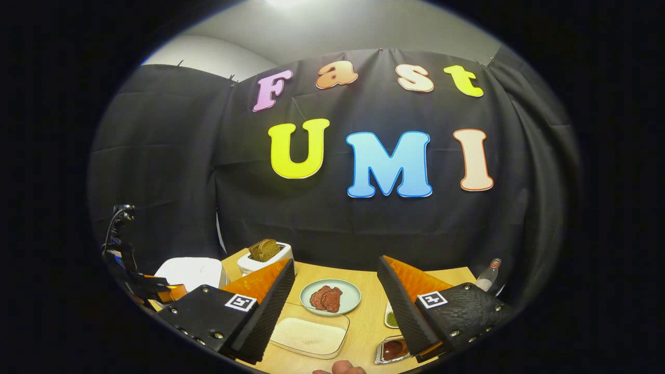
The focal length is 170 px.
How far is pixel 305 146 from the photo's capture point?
73.6 centimetres

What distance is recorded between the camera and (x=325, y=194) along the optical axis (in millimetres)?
712

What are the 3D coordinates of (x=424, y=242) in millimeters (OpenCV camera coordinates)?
(377, 248, 586)

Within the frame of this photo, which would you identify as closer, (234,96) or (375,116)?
(375,116)

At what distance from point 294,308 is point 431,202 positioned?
66.2cm

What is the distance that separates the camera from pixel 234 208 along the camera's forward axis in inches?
33.80

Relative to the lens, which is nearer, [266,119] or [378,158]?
[378,158]

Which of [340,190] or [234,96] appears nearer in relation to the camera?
[340,190]

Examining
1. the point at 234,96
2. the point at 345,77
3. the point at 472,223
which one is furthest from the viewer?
the point at 234,96

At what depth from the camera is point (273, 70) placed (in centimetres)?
78.5

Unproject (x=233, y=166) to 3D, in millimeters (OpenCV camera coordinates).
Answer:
(-597, -161, 847)

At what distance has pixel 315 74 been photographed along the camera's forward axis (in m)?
0.723

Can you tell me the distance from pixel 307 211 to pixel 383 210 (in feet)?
1.089

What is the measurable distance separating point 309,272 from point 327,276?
0.079 metres

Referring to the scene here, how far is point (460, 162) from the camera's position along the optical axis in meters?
0.532

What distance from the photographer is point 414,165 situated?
600mm

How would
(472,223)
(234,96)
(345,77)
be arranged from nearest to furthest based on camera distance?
(472,223)
(345,77)
(234,96)

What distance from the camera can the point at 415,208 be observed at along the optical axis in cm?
60.0

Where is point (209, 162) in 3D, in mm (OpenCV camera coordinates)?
(-771, -198, 804)

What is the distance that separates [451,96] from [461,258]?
0.863m

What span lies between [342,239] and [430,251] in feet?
1.310

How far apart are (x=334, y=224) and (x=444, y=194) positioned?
48.6 cm

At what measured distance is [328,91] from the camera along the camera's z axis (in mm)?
703
